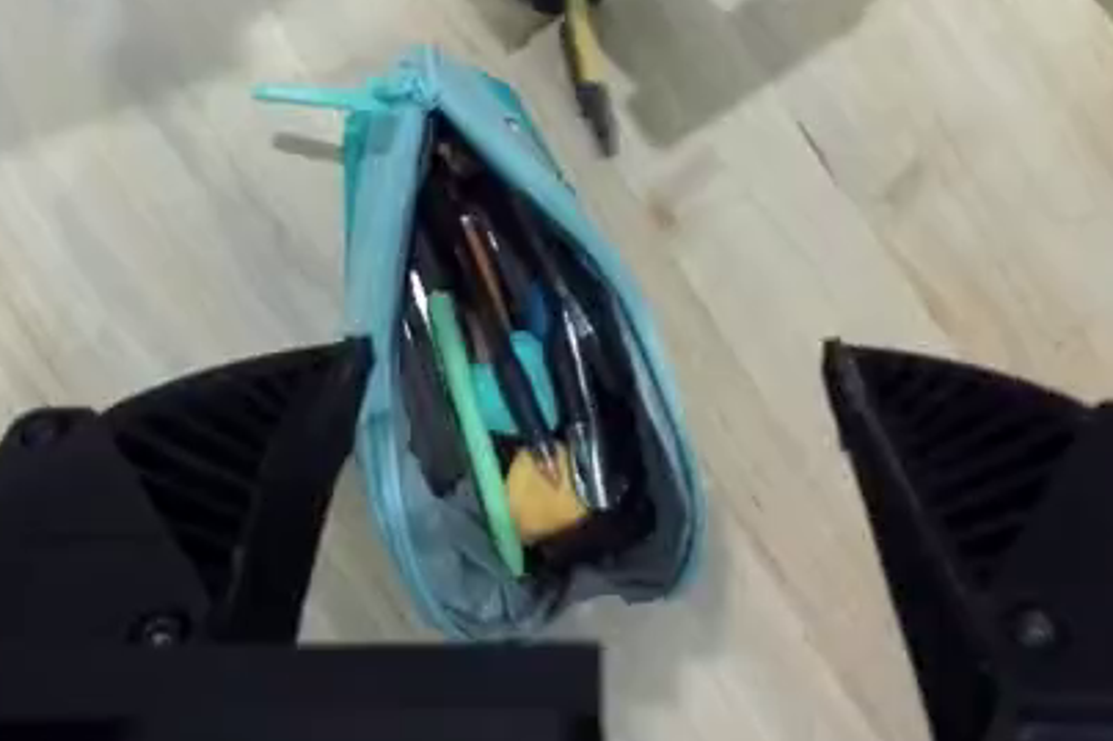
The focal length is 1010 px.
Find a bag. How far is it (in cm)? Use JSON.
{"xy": [414, 147], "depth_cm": 34.8}
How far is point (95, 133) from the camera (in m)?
0.411
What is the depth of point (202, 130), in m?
0.421
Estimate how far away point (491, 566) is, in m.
0.383
